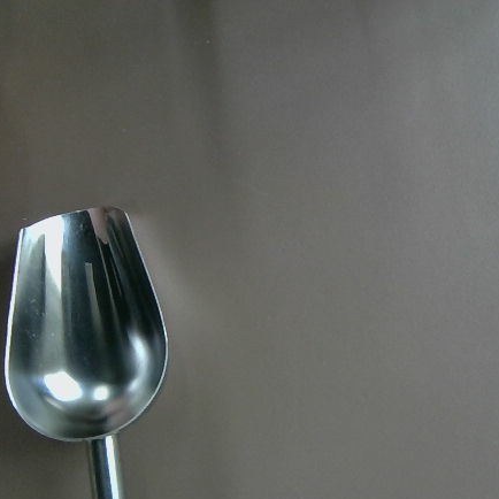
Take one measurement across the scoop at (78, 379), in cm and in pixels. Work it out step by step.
Physical size ≈ 9.2 cm
Opposite edges: (5, 379), (163, 379)
Apparent size = 163 − 5 = 158 px
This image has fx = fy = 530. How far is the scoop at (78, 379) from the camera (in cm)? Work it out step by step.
Depth = focal length × physical size / apparent size = 530 × 9.2 / 158 = 30.9 cm
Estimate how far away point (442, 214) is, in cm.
36.1
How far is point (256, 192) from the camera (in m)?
0.360
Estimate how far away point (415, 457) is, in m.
0.355
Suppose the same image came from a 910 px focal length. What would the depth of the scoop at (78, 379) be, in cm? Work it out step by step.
Depth = focal length × physical size / apparent size = 910 × 9.2 / 158 = 53.0 cm
